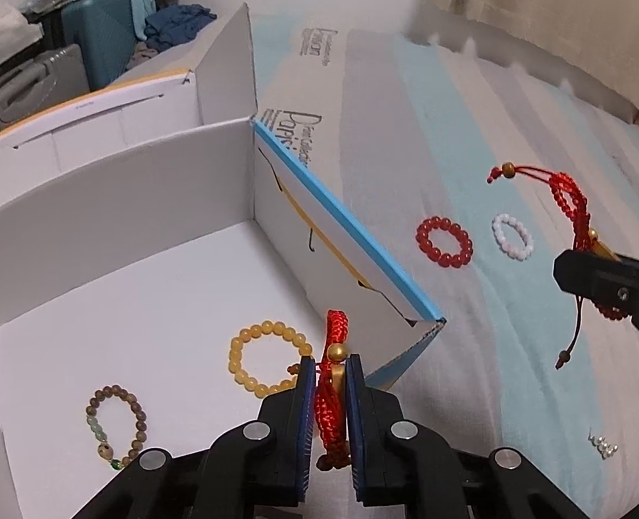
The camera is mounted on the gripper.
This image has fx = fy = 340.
Between the surface at 111,53 and the surface at 335,295, the greater distance from the camera belongs to the surface at 111,53.
The estimated distance from the surface at 596,417 to the surface at 111,53 is 125 centimeters.
The surface at 440,56 appears at a camera distance of 91 centimeters.
The surface at 534,352 lies at roughly 29 centimeters from the camera.
The surface at 596,417 lies at roughly 24 centimeters from the camera.
In camera coordinates, the surface at 467,209 has a depth of 42 centimeters.
The range from the camera to the surface at 318,149 is 47 centimeters.
The straight-line distance between the surface at 467,209 and the surface at 318,149 is 23 centimeters.
